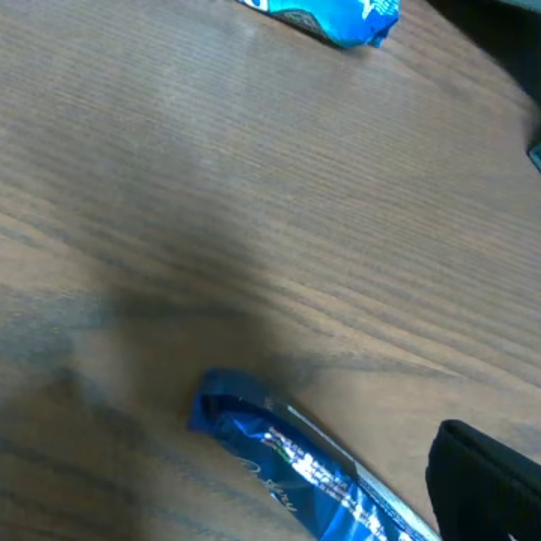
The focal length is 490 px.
lateral/vertical alignment correction for the blue-edged packet at (x=319, y=481)
Report lengths in inches. Format: JSON Positive means right and up.
Answer: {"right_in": 1.8, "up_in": -3.1}
How far away does the blue-edged packet at (x=319, y=481) sit from the point where this was shot? Report lengths in inches. Format: JSON
Answer: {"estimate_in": 7.1}
